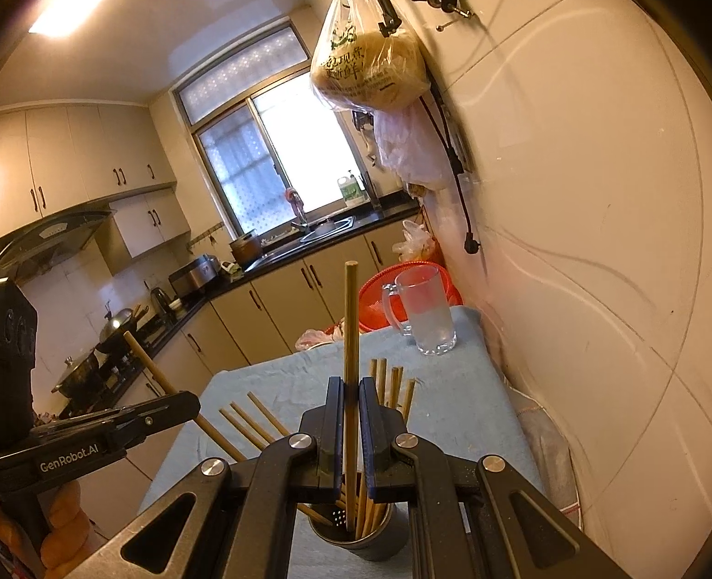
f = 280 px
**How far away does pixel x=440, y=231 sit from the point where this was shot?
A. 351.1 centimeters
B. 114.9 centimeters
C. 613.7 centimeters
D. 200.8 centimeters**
B

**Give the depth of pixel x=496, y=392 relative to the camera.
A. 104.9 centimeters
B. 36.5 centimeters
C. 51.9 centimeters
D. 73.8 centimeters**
B

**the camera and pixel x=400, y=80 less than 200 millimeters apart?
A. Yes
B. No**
B

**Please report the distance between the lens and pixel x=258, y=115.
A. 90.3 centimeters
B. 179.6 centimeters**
B

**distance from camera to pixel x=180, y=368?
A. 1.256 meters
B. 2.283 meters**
A

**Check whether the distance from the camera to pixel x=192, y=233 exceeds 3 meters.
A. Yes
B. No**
B

